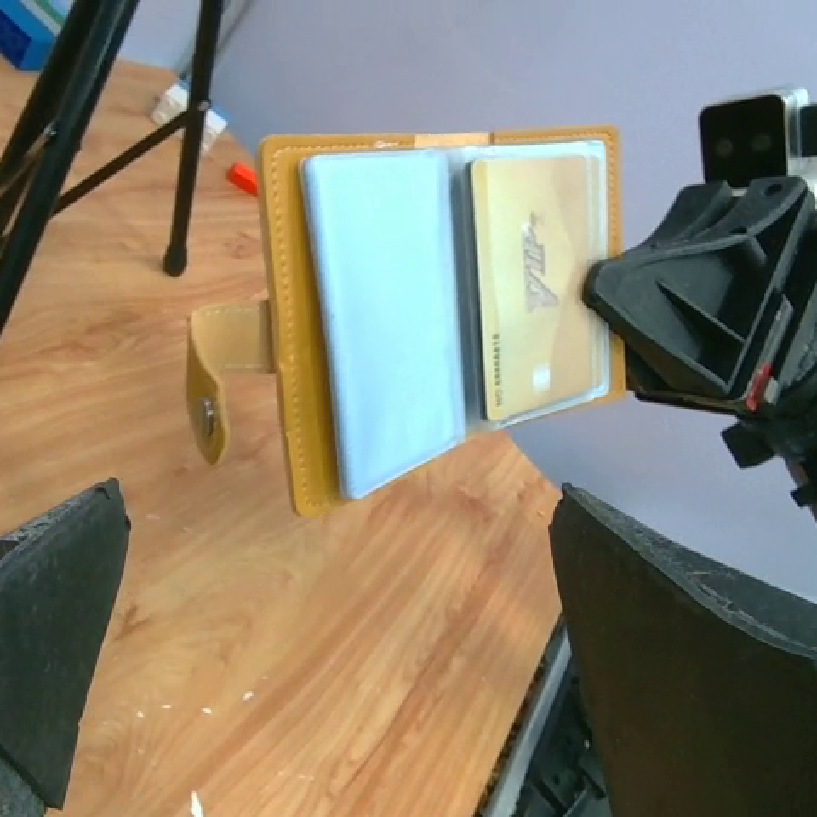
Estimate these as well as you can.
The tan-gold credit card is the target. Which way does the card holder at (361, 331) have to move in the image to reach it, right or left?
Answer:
right
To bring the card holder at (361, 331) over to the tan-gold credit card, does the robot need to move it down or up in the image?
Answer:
up
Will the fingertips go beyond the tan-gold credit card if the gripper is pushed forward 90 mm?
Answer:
no
